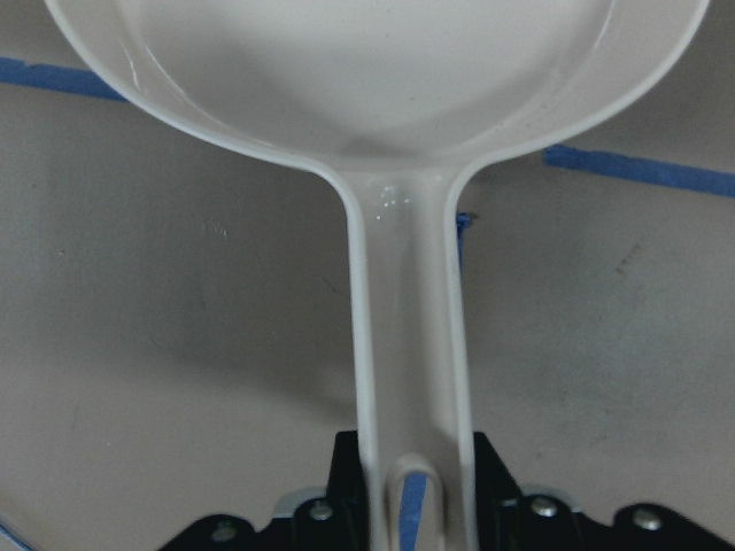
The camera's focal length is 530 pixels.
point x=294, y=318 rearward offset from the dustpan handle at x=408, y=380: 0.09 m
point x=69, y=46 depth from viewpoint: 0.21 m
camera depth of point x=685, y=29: 0.16 m
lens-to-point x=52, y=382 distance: 0.23 m
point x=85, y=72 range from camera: 0.21 m
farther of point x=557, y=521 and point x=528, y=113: point x=528, y=113
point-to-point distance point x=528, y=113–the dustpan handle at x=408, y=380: 0.12 m
